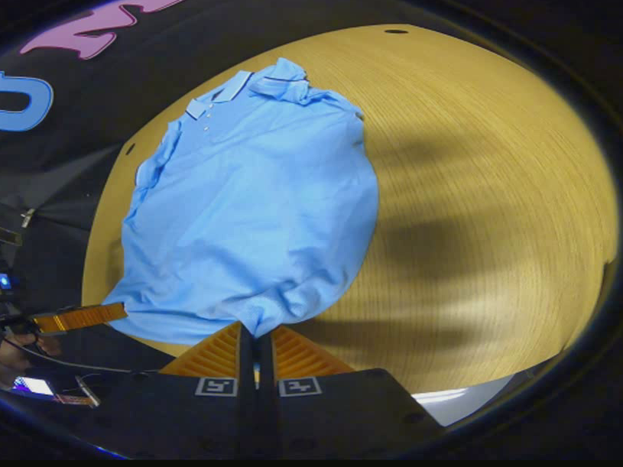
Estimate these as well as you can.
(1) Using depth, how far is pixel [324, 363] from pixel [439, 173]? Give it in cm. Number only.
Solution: 17.9
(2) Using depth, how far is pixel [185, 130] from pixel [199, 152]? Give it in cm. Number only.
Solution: 12.2
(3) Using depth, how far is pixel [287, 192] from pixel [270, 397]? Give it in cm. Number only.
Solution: 18.9
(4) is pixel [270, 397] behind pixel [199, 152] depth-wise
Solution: No.
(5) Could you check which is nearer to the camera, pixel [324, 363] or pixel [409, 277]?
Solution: pixel [324, 363]
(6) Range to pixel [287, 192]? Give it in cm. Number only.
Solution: 21.4
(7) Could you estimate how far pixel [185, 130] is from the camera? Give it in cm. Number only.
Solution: 35.3
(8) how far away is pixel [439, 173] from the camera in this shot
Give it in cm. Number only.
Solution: 16.6
